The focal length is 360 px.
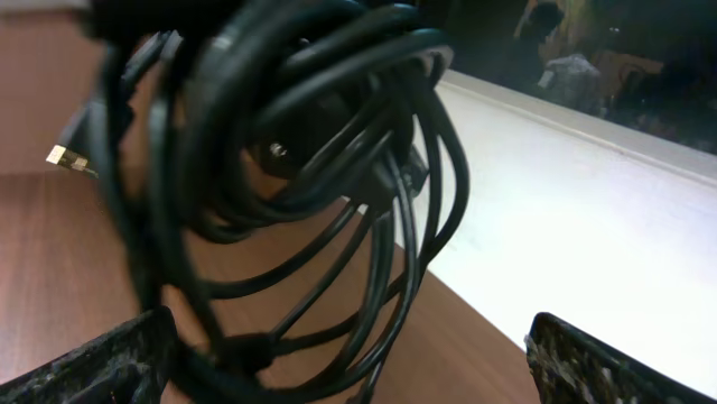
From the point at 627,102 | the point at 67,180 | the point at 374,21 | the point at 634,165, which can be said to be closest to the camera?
the point at 374,21

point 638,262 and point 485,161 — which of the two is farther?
point 485,161

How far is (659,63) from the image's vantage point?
516 mm

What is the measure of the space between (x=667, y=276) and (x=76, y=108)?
3.557ft

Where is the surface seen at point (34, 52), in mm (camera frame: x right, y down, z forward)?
(-614, -282, 688)

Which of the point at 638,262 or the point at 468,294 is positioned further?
the point at 468,294

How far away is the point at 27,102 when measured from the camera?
0.719 metres

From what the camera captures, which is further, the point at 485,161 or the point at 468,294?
the point at 468,294

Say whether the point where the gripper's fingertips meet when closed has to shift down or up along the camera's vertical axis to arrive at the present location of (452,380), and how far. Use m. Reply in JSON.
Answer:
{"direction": "down", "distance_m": 0.237}

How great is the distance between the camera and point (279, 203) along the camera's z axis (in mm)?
102

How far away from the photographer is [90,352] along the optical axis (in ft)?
0.224

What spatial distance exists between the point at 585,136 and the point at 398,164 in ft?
1.678

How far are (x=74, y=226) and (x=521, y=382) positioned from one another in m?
0.815

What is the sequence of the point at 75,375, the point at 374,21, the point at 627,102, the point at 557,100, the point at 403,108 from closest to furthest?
the point at 75,375, the point at 374,21, the point at 403,108, the point at 627,102, the point at 557,100

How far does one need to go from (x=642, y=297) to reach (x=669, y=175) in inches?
6.60

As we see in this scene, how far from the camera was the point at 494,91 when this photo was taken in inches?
25.53

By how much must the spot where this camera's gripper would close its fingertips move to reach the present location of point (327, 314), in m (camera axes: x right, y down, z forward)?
(-0.047, 0.157, 0.514)

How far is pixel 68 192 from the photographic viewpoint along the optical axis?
743 millimetres

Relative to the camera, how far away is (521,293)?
0.626 metres

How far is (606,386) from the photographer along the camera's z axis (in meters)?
0.067

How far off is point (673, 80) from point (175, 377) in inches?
26.42

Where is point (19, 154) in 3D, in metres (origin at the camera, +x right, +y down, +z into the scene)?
(-0.699, -0.095, 0.749)

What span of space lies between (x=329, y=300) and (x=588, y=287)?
40.9 cm

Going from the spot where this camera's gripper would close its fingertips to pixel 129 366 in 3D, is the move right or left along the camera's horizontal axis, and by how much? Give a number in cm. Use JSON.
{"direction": "left", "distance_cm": 4.7}

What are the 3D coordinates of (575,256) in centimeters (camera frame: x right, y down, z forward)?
(33.5, 8.6, 55.1)

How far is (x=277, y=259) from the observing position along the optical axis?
70.5cm

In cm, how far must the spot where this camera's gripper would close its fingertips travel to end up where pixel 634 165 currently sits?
54.1
